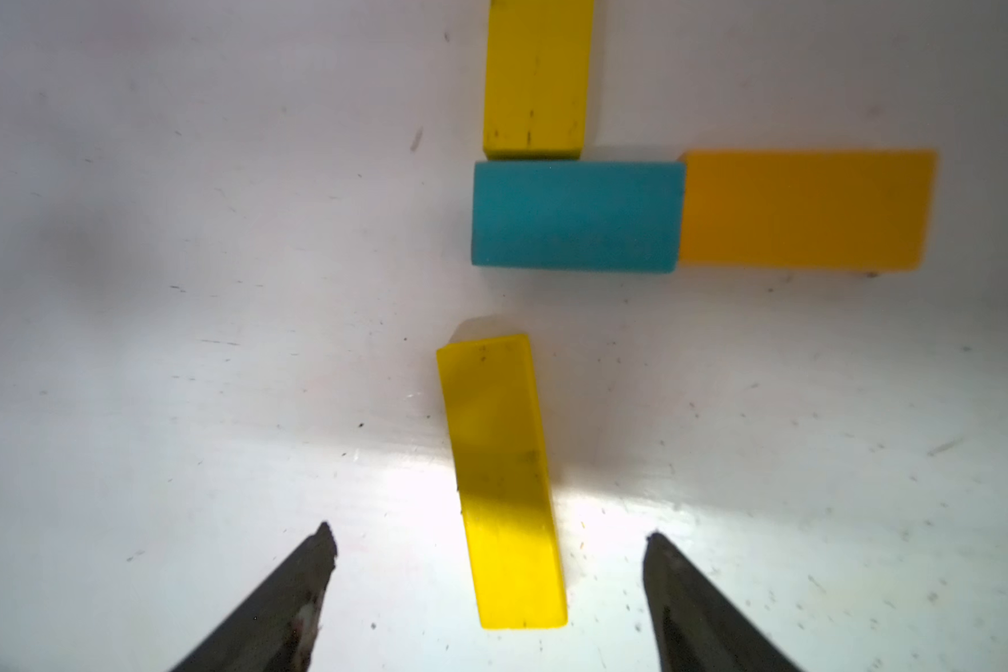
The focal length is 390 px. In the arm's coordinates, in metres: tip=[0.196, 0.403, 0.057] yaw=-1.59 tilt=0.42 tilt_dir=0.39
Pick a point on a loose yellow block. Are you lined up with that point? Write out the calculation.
Loose yellow block: pixel (498, 483)
Where the gripper would land: (494, 495)
Offset right in the image ≈ 0.001 m
Offset up in the image ≈ 0.004 m
Image right, in the arm's axes = (cos(yaw), sin(yaw)) = (cos(-1.59), sin(-1.59)) = (-0.019, -1.000)
Image up, in the arm's axes = (-sin(yaw), cos(yaw)) = (1.000, -0.019)
Move = offset right × image right + offset up × image up = 0.001 × (-0.019, -1.000) + 0.004 × (1.000, -0.019) = (0.004, -0.001) m
New position = tip + move = (0.196, 0.403) + (0.004, -0.001) = (0.200, 0.402) m
Distance to move = √(0.004² + (-0.001)²) = 0.004 m
Lined up (within 0.02 m)? 0.004 < 0.02, so yes
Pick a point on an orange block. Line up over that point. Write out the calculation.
Orange block: pixel (801, 210)
Where the gripper would land: (494, 495)
Offset right in the image ≈ 0.083 m
Offset up in the image ≈ 0.083 m
Image right, in the arm's axes = (cos(yaw), sin(yaw)) = (cos(-1.59), sin(-1.59)) = (-0.019, -1.000)
Image up, in the arm's axes = (-sin(yaw), cos(yaw)) = (1.000, -0.019)
Move = offset right × image right + offset up × image up = 0.083 × (-0.019, -1.000) + 0.083 × (1.000, -0.019) = (0.081, -0.085) m
New position = tip + move = (0.196, 0.403) + (0.081, -0.085) = (0.277, 0.318) m
Distance to move = √(0.081² + (-0.085)²) = 0.117 m
Lined up before moving (within 0.02 m)? 0.117 ≥ 0.02, so no
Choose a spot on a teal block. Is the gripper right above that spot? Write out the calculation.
Teal block: pixel (575, 215)
Where the gripper would land: (494, 495)
Offset right in the image ≈ 0.023 m
Offset up in the image ≈ 0.082 m
Image right, in the arm's axes = (cos(yaw), sin(yaw)) = (cos(-1.59), sin(-1.59)) = (-0.019, -1.000)
Image up, in the arm's axes = (-sin(yaw), cos(yaw)) = (1.000, -0.019)
Move = offset right × image right + offset up × image up = 0.023 × (-0.019, -1.000) + 0.082 × (1.000, -0.019) = (0.082, -0.025) m
New position = tip + move = (0.196, 0.403) + (0.082, -0.025) = (0.278, 0.378) m
Distance to move = √(0.082² + (-0.025)²) = 0.086 m
Lined up (within 0.02 m)? 0.086 ≥ 0.02, so no
